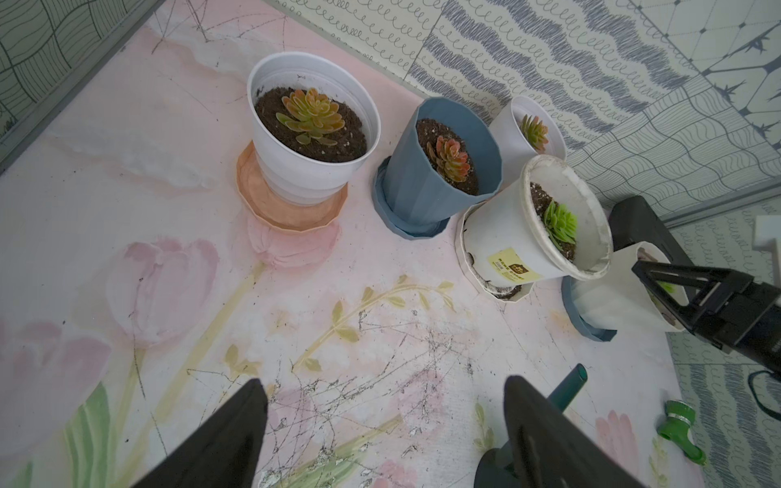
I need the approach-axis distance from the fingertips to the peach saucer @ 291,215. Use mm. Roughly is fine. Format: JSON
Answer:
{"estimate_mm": 255}
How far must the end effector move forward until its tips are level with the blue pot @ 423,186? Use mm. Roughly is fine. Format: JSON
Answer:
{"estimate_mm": 248}
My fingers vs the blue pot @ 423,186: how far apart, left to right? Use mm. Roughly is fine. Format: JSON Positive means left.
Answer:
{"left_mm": -44}
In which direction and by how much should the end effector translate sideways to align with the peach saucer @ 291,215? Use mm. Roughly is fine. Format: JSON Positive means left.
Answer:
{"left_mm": 116}
